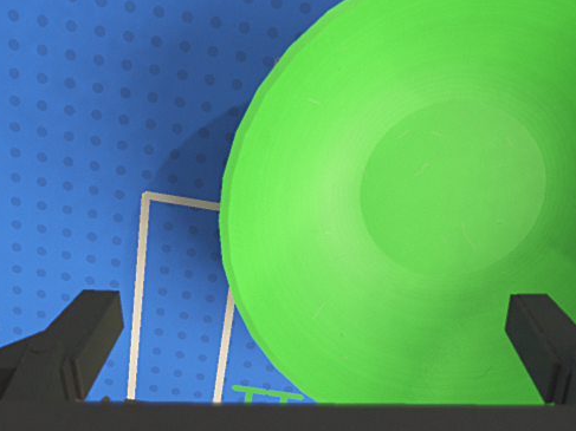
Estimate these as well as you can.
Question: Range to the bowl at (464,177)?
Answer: 0.241 m

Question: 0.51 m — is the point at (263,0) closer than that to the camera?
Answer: yes

